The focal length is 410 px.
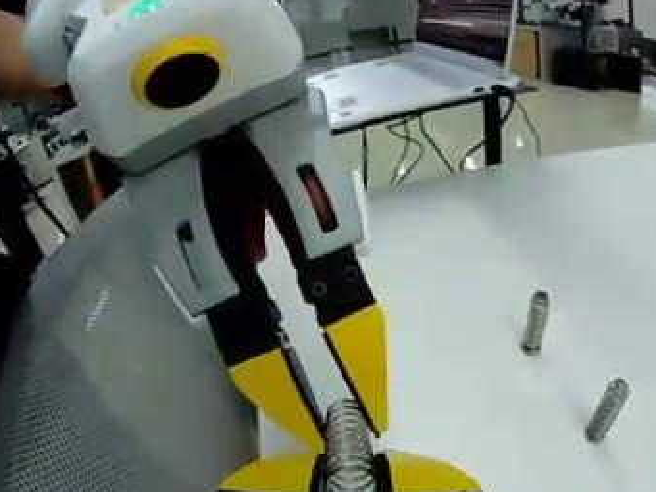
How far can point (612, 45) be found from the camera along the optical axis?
3699 mm

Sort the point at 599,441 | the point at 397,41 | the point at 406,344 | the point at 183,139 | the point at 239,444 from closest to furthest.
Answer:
the point at 183,139
the point at 599,441
the point at 239,444
the point at 406,344
the point at 397,41

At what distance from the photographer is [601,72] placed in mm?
3761

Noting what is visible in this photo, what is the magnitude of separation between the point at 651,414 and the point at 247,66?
330mm

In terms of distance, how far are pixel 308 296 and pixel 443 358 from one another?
210 millimetres

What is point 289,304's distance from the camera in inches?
16.23

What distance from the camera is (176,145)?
0.135m

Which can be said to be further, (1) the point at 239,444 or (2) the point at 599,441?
(1) the point at 239,444

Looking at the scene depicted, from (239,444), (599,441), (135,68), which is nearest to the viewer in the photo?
(135,68)

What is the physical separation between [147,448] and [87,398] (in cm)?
5.3

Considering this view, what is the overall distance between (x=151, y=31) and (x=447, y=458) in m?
0.275

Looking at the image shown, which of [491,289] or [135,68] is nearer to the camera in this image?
[135,68]

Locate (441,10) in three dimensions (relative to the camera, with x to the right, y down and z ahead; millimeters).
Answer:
(190, -411, 602)

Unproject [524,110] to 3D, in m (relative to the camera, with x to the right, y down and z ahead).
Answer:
(1.767, -1.269, 3.274)

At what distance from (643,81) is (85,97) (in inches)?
227.90

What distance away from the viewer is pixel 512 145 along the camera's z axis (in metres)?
2.605

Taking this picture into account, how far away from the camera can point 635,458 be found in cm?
18.8

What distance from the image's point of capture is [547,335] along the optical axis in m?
0.303

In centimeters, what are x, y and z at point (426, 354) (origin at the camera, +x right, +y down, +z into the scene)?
(8.0, 8.9, 31.9)

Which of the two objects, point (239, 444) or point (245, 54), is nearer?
point (245, 54)

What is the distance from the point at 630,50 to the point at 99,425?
5894mm

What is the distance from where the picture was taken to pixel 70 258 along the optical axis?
271 mm

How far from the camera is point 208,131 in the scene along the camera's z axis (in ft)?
0.451
